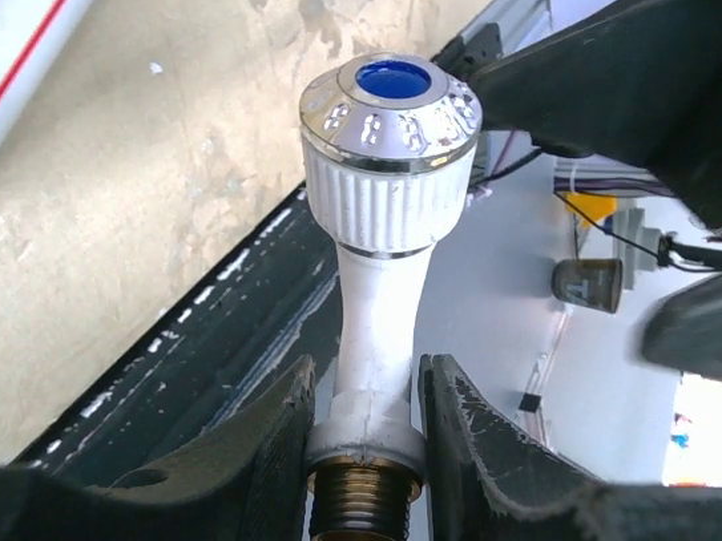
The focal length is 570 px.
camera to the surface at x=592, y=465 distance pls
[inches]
102.6 in

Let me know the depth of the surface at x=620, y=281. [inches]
32.8 in

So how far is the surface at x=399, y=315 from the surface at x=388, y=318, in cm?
0.3 cm

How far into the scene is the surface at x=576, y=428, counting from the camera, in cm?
273.8 cm

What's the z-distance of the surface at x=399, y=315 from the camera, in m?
0.135 m

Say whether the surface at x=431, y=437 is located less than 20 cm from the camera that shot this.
yes

